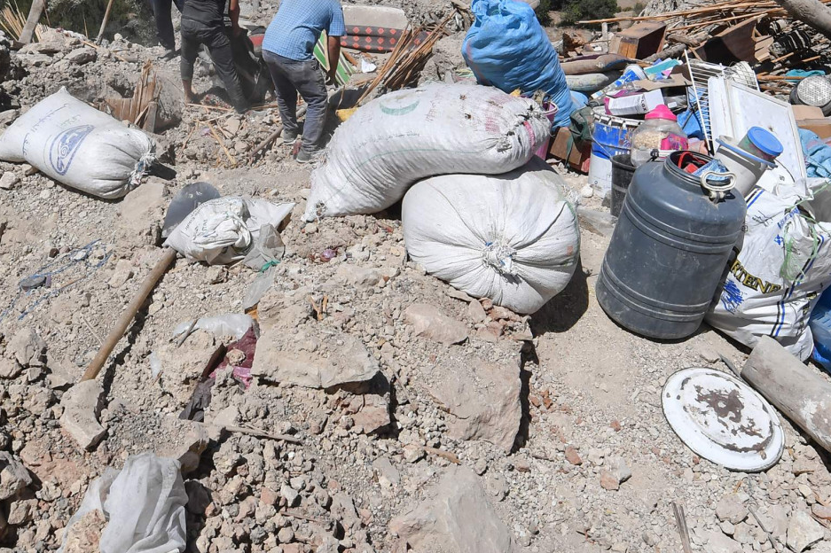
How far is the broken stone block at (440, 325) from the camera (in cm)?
349.2
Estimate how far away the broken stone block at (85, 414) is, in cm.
277.1
